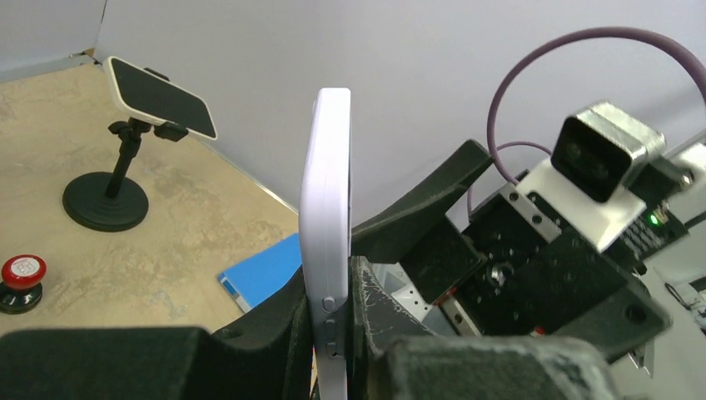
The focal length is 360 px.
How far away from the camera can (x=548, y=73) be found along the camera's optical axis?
1.995 feet

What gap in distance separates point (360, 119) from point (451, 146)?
192mm

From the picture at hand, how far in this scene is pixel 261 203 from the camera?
782mm

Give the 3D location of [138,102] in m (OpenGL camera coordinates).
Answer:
(-0.250, 0.115, -0.404)

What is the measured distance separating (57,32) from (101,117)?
0.602 ft

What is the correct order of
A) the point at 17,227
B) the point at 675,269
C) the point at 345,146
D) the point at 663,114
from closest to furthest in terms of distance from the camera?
the point at 345,146
the point at 17,227
the point at 663,114
the point at 675,269

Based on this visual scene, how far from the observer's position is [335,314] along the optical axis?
0.104m

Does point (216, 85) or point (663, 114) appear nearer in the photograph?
point (663, 114)

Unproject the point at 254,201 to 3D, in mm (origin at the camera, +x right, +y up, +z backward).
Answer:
(-225, 5, -773)

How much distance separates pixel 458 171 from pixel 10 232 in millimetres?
570

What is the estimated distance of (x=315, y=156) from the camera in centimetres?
9.5

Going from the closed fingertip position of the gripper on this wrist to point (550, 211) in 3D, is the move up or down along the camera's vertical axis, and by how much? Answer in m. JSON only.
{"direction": "up", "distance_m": 0.020}

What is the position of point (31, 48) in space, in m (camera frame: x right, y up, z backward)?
(-0.590, 0.279, -0.641)

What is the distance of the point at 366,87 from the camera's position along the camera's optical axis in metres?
0.698

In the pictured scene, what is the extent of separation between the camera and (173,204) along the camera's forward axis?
0.642 m

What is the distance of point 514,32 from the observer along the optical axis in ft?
1.948

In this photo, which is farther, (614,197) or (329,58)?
(329,58)

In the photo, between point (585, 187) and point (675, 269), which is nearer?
point (585, 187)

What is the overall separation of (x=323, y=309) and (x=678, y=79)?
29.11 inches

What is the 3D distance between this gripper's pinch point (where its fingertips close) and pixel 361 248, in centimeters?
7.1

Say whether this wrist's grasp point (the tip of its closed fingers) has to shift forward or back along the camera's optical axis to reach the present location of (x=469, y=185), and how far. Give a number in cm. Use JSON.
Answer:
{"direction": "forward", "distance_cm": 8.2}

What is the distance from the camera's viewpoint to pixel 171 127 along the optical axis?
0.434 m

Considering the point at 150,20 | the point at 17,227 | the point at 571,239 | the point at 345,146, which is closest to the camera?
the point at 345,146

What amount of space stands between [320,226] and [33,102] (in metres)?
0.762

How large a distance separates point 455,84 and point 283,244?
457 millimetres

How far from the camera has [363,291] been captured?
0.104 m

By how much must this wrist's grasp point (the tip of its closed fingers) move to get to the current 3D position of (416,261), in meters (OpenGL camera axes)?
(0.049, -0.015, -0.102)
